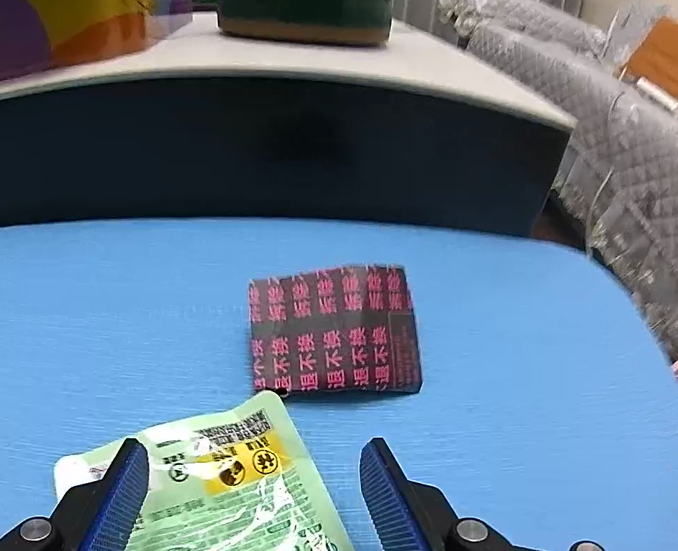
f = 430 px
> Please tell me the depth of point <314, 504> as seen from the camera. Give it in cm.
13.6 cm.
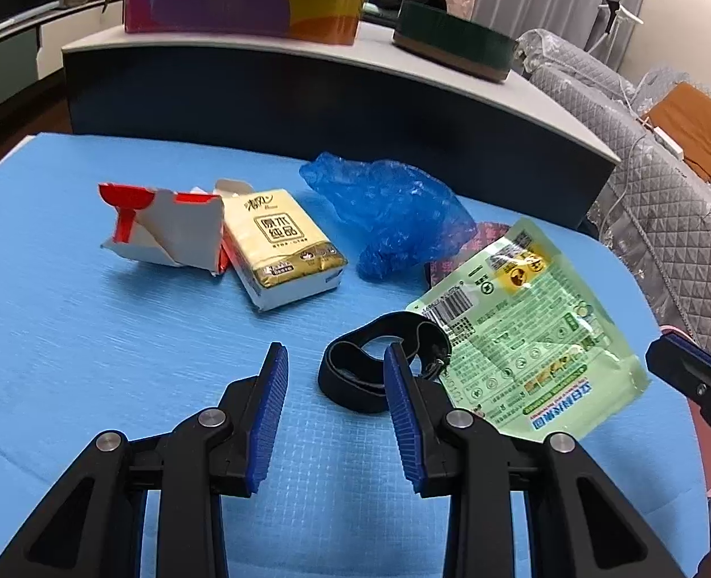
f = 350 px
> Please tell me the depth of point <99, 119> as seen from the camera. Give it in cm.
25.4 cm.
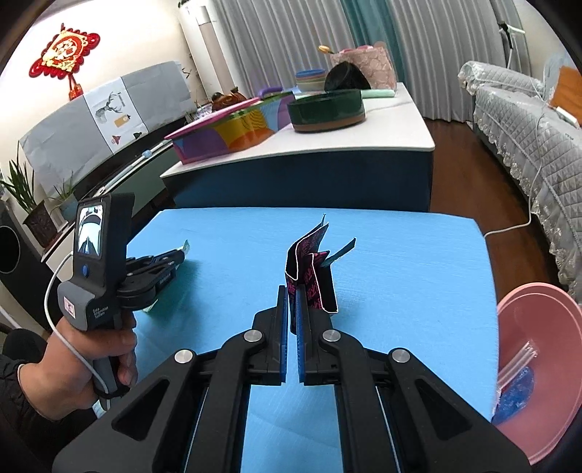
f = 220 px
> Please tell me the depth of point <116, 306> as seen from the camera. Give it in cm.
13.8 cm.
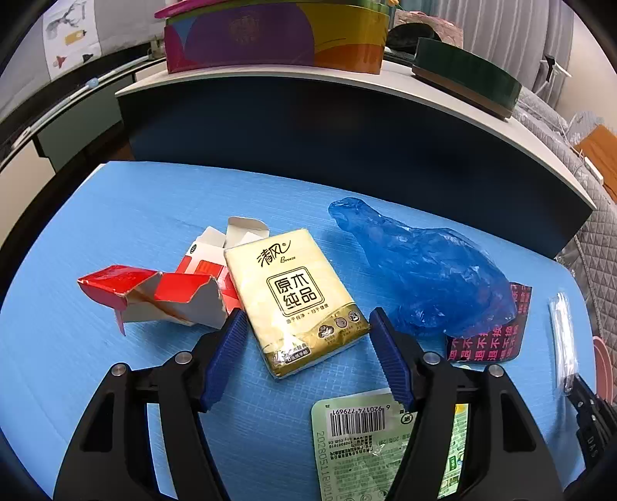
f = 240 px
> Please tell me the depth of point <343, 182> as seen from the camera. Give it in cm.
20.5 cm.
